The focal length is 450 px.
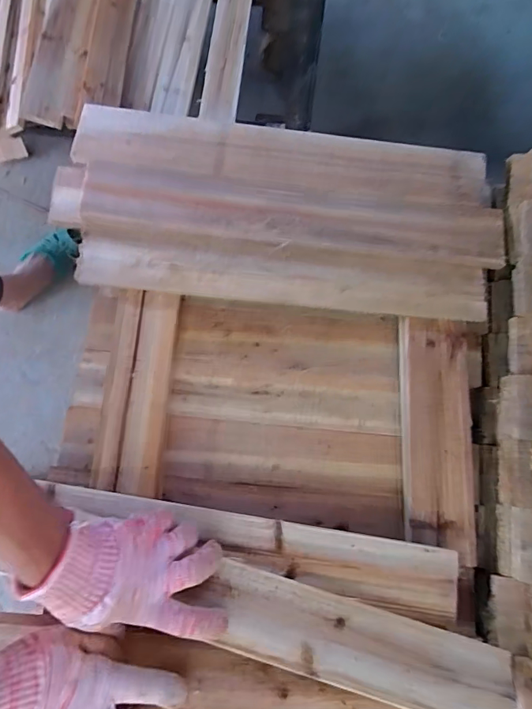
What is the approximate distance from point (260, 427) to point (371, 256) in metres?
0.24

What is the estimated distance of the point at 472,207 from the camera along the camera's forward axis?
541mm

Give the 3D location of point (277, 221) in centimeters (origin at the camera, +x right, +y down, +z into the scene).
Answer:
(1.3, -15.8, 53.2)

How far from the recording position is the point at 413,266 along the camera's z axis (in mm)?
534

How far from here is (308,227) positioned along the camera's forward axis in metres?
0.53

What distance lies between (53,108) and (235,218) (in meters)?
0.54

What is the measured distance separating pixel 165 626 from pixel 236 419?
0.755 ft

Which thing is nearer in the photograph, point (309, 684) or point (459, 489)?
point (309, 684)

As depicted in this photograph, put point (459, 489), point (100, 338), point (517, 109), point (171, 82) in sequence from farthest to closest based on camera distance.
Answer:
point (517, 109)
point (171, 82)
point (100, 338)
point (459, 489)

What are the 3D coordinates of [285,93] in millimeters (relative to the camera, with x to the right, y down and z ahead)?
(49, -639, 1097)

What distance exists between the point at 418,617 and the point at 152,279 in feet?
1.51

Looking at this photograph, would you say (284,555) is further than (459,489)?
No

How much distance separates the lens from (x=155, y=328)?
0.53 meters

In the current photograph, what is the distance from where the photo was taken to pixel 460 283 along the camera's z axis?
534 mm

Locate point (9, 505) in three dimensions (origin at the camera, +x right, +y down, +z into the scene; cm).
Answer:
(-17.6, 10.4, 30.8)

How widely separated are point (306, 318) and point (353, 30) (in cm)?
107.7

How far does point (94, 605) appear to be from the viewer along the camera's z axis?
0.36 meters

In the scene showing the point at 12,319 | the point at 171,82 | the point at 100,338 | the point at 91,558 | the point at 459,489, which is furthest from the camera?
the point at 12,319

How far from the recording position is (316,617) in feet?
1.41

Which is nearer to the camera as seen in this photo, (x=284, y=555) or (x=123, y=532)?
(x=123, y=532)

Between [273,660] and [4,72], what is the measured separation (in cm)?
111.1

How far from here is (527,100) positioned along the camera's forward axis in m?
1.27

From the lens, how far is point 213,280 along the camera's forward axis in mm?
531
